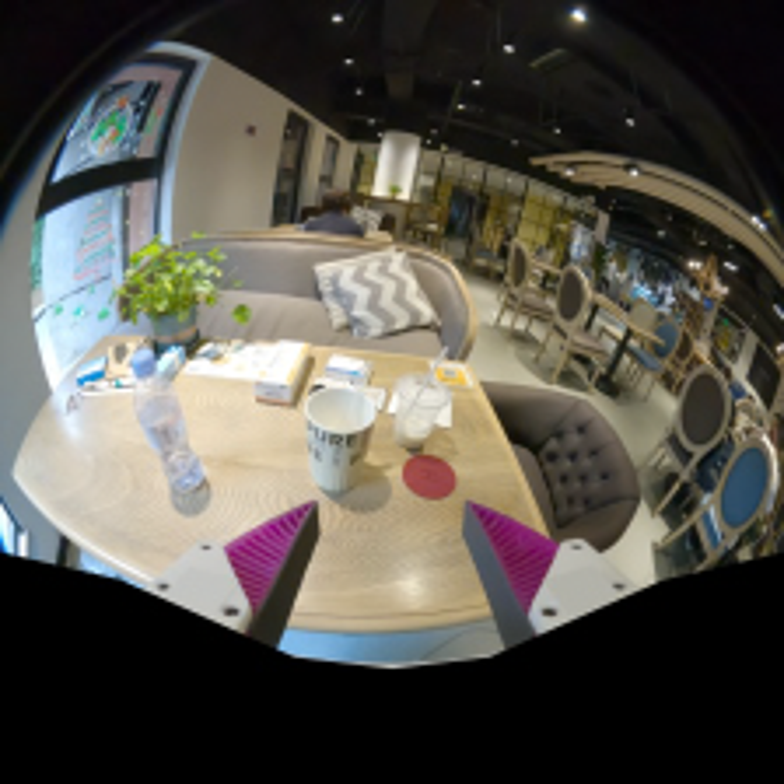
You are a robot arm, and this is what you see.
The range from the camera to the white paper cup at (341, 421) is 43 centimeters.
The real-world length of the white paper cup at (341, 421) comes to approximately 14 centimeters.
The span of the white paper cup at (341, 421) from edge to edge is 7 centimeters.
